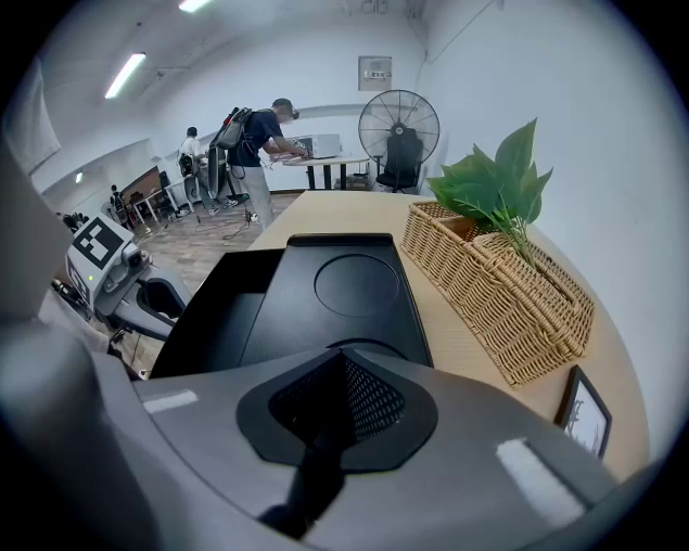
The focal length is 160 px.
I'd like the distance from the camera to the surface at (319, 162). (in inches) 51.0
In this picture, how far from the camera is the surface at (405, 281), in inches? 6.0
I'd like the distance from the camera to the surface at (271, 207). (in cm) 151.4
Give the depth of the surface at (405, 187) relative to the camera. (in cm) 180.5
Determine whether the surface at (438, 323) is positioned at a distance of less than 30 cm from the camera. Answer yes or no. Yes.
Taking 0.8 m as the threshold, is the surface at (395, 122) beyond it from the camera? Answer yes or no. Yes.
